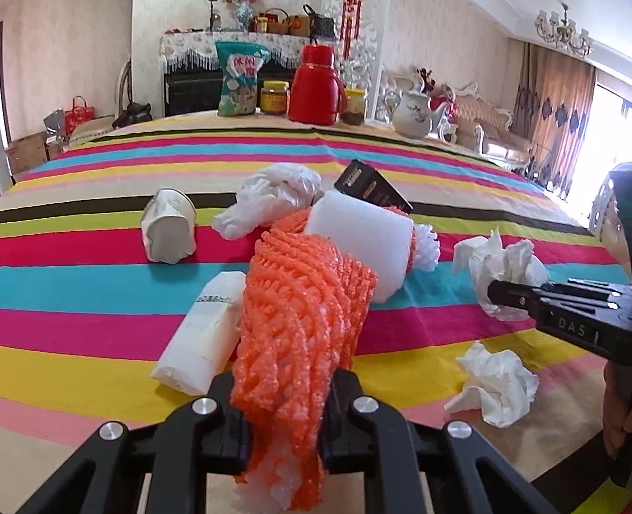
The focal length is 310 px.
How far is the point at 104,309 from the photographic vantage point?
196mm

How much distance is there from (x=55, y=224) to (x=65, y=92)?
155.50 inches

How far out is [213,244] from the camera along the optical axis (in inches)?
11.23

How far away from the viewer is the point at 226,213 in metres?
0.254

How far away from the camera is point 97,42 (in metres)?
2.288

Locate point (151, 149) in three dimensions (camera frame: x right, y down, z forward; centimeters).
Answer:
(-31.9, -21.8, 52.0)

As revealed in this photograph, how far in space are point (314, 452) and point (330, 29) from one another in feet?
10.028

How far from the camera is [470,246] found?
0.784 ft

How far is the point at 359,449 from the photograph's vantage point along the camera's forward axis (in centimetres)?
6.5

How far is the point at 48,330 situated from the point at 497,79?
578.9 cm

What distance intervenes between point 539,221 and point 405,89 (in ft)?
10.724

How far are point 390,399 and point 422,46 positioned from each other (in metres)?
4.274

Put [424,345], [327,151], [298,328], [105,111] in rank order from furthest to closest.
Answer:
[105,111] > [327,151] > [424,345] > [298,328]

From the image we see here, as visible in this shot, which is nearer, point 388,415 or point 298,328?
point 388,415

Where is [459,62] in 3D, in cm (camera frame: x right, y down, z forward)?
(213.5, -279.6, 344.5)

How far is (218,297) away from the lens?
188 mm

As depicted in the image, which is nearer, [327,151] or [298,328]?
[298,328]

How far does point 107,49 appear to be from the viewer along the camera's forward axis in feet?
7.922

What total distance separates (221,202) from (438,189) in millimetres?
367

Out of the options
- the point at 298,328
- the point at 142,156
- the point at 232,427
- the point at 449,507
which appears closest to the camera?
the point at 449,507

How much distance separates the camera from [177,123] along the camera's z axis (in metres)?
0.715

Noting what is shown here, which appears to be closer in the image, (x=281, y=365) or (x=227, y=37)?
(x=281, y=365)

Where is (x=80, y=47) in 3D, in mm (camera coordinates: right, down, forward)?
(-2679, -2572, 2192)
